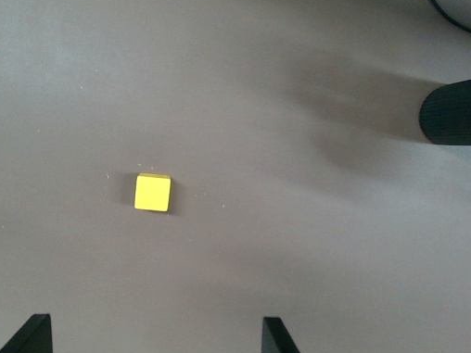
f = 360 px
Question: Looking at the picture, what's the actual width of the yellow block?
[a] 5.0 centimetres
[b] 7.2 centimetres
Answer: a

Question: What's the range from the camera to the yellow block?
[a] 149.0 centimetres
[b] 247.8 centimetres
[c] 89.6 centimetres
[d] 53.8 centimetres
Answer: d

